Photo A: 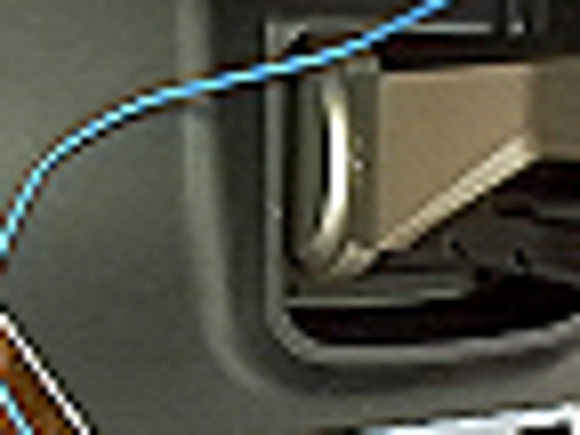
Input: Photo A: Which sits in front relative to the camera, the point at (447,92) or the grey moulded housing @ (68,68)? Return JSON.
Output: {"result": "point at (447,92)"}
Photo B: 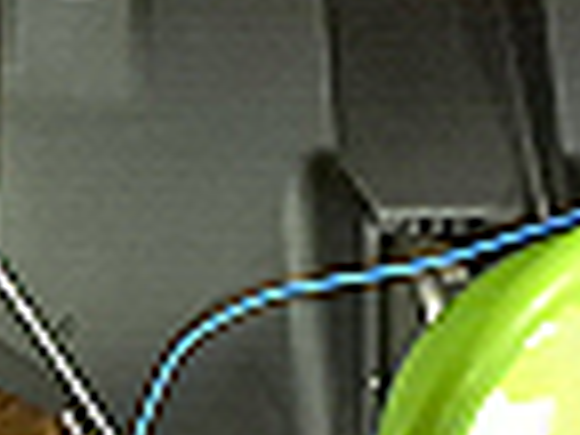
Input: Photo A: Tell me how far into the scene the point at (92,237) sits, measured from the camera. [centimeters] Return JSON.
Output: {"result_cm": 36.5}
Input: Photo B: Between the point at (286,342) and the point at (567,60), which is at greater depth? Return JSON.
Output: {"result": "point at (567,60)"}
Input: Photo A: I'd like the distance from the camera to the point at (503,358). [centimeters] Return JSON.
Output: {"result_cm": 46.0}
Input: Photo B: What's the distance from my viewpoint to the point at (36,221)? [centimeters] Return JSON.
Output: {"result_cm": 40.7}
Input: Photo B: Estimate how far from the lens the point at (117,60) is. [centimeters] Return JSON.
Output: {"result_cm": 44.6}
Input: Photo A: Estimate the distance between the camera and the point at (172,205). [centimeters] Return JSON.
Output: {"result_cm": 37.6}
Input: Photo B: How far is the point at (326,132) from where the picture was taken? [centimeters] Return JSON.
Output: {"result_cm": 47.1}
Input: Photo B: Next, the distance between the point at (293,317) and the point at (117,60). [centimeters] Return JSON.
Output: {"result_cm": 19.2}
